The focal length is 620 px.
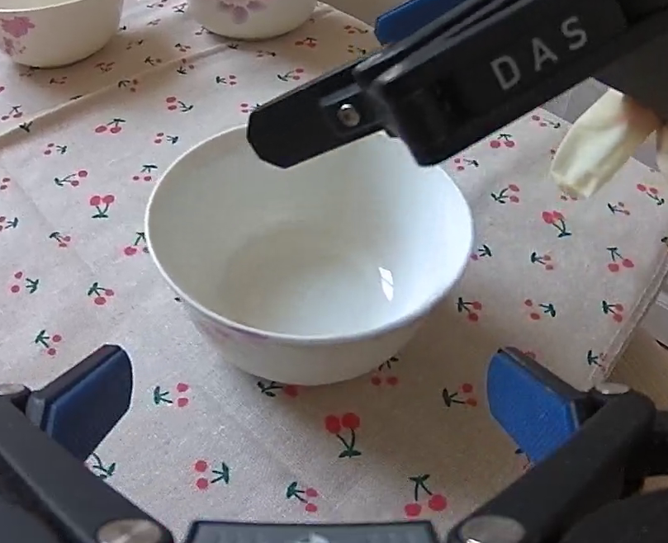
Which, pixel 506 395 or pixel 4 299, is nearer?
pixel 506 395

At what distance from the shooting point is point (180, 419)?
0.203 meters

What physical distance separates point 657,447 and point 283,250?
182 mm

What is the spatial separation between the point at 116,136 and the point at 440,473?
9.36 inches

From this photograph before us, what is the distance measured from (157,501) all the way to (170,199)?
4.15 inches

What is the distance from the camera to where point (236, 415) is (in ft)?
0.674

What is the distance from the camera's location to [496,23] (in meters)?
0.102

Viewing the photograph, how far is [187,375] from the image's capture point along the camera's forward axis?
215 mm

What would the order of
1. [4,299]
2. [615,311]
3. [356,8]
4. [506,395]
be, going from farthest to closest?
[356,8], [615,311], [4,299], [506,395]

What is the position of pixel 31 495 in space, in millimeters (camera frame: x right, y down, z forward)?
(-41, 32, 73)

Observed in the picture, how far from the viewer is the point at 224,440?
0.652 ft

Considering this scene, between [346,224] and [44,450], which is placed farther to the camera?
[346,224]

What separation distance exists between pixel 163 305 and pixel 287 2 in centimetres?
22.9

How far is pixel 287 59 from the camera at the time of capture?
1.251 feet

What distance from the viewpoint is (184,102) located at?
1.116 ft

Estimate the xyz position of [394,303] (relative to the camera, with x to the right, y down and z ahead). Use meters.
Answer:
(0.023, 0.012, 0.235)

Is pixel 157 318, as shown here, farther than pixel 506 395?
Yes

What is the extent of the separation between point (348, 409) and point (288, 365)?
0.035 meters

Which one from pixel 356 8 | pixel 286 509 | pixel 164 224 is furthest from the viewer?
pixel 356 8

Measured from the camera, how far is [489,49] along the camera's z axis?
104 millimetres

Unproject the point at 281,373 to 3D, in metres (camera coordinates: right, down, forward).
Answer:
(-0.017, 0.033, 0.198)

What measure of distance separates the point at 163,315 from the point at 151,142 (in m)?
0.120

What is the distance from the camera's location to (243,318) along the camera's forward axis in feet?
0.768
